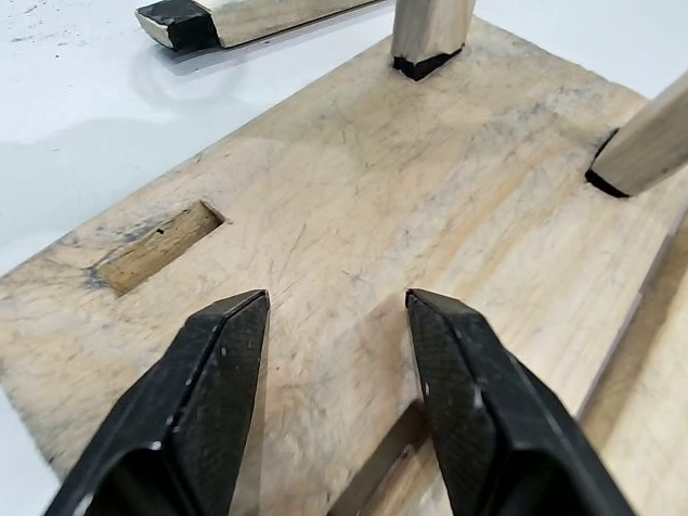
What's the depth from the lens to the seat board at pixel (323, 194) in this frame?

12.5 cm

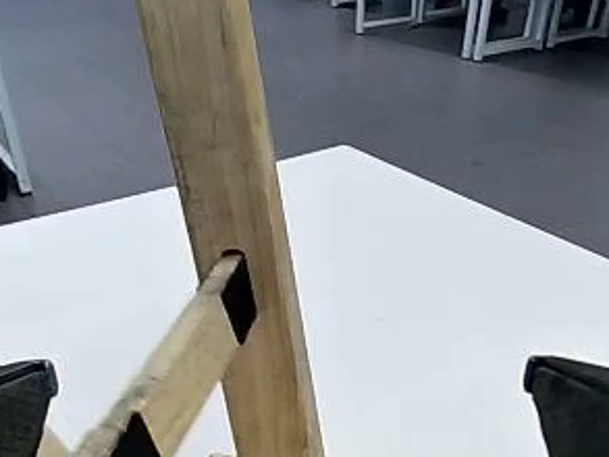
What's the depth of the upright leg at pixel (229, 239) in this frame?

20.4 cm

